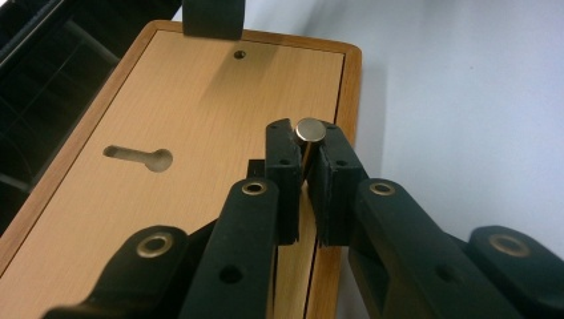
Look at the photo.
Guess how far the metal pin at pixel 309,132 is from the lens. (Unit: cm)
Around 9.3 cm.

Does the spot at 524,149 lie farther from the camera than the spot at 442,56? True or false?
False.

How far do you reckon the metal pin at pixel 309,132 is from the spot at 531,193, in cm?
Around 7.9 cm.

